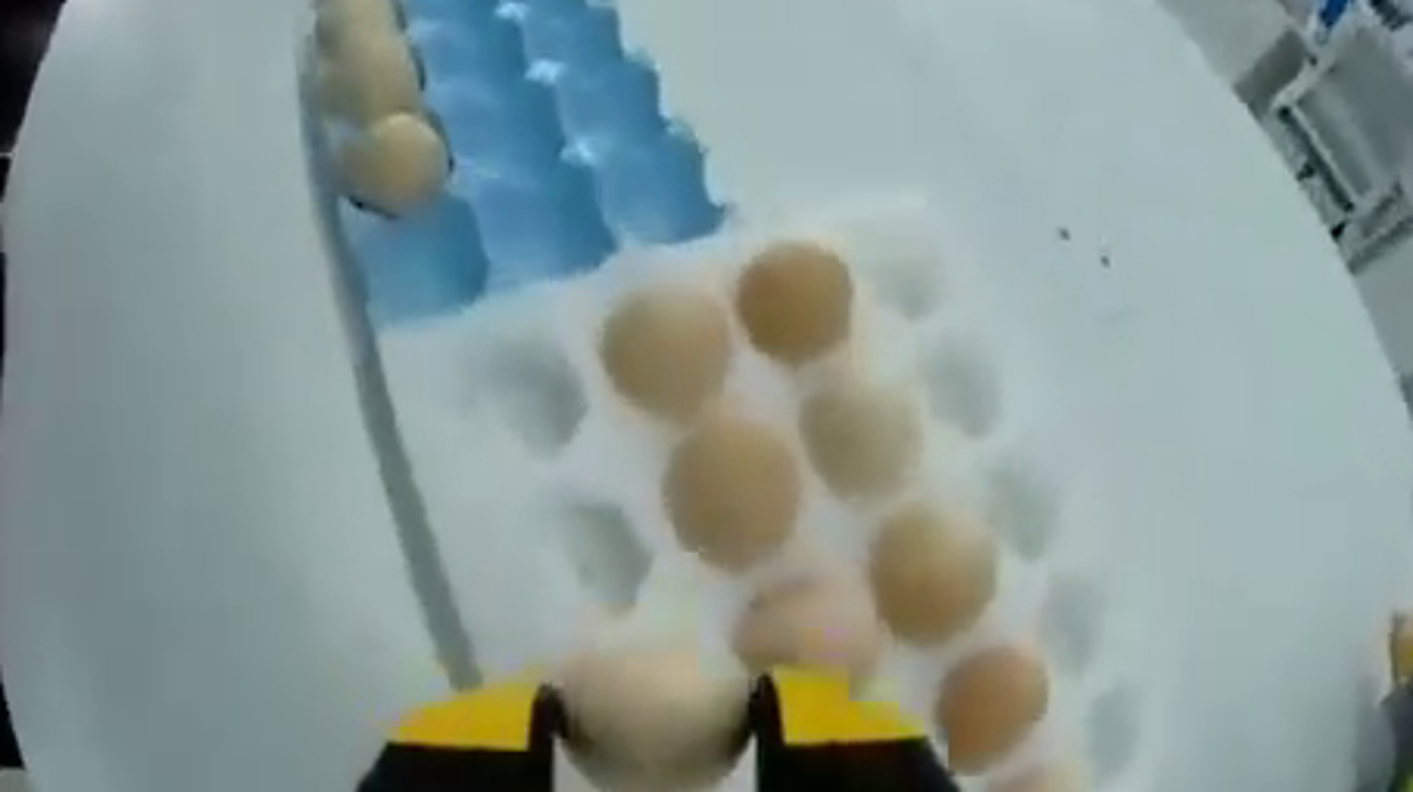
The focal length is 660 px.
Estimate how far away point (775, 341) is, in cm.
21.7
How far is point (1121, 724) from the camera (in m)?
0.207
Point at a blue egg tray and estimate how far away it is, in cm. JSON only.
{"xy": [575, 166], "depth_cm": 23.8}
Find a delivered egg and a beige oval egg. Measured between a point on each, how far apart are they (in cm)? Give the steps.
Delivered egg: pixel (653, 718), depth ≈ 9.5 cm
Beige oval egg: pixel (734, 475), depth ≈ 19.1 cm
Difference across the image ≈ 3.4 cm
Depth difference = 19.1 - 9.5 = 9.6 cm
Total distance = sqrt(difference across the image^2 + depth difference^2) = sqrt(3.4^2 + 9.6^2) = 10.2 cm
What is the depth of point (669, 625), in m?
0.181
